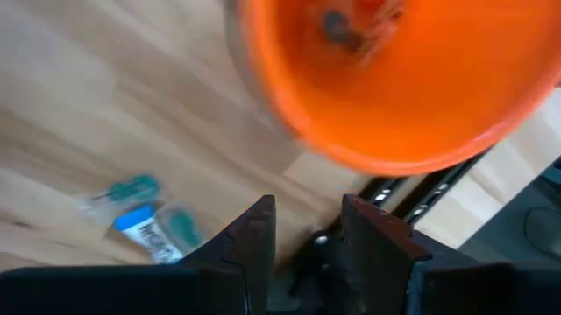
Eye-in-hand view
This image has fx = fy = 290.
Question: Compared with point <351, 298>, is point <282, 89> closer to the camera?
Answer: yes

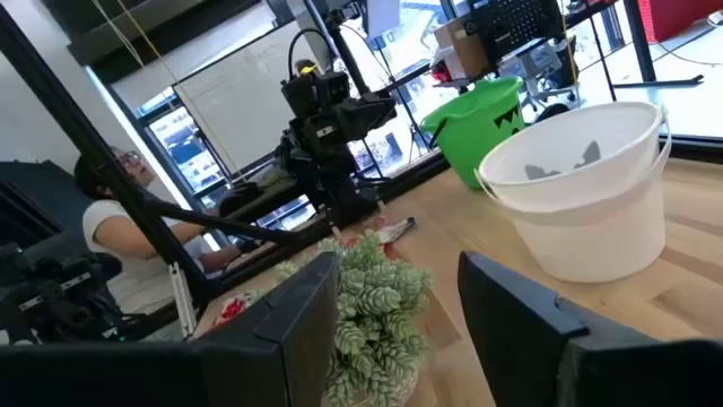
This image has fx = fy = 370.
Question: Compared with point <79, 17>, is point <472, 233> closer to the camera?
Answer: yes

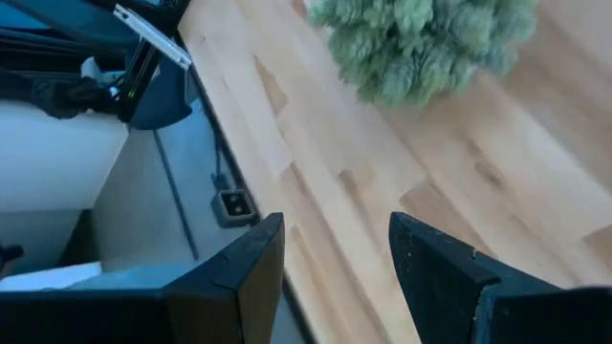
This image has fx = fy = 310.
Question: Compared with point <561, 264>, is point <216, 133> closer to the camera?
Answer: no

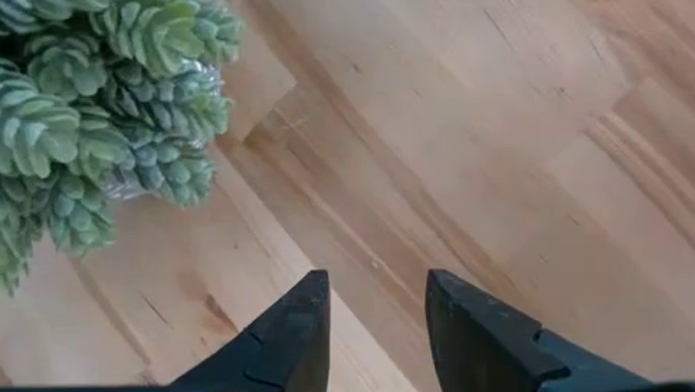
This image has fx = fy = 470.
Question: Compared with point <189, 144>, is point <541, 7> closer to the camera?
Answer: no

